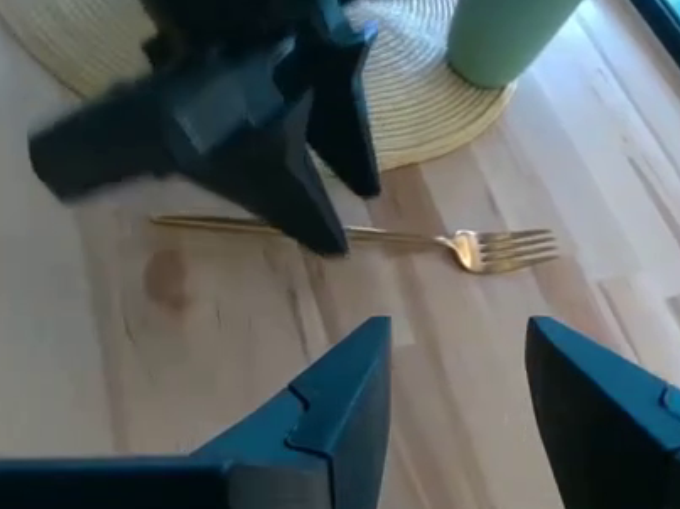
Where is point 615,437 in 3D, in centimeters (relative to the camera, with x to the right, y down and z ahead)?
(3.5, 2.4, 6.7)

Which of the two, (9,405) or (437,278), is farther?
(437,278)

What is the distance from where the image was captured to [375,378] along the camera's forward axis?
0.267ft

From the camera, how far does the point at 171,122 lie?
0.13 metres

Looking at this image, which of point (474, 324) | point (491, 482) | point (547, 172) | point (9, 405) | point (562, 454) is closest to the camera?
point (562, 454)

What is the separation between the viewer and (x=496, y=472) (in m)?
0.25

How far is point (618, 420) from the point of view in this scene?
0.07 metres

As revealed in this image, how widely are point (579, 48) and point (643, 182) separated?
141 millimetres

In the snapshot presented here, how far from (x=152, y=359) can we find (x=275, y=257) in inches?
2.87

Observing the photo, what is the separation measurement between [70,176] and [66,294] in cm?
12.0

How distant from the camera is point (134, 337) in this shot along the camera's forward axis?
24.6cm

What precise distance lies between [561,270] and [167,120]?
0.850 ft

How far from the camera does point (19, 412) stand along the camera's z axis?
223 millimetres

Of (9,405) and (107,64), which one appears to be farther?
(107,64)

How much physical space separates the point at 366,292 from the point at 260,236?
6.0 cm

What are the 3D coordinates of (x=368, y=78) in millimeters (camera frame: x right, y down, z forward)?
(19, -114, 353)

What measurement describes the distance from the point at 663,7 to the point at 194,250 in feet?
1.64

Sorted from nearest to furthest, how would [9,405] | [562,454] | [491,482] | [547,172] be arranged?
[562,454] → [9,405] → [491,482] → [547,172]

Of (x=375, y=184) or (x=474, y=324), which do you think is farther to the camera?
(x=474, y=324)

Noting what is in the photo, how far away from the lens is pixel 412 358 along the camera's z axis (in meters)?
0.27

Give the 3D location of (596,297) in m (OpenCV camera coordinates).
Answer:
(0.155, 0.026, 0.315)

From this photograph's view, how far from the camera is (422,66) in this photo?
0.37m

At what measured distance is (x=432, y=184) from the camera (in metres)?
0.33
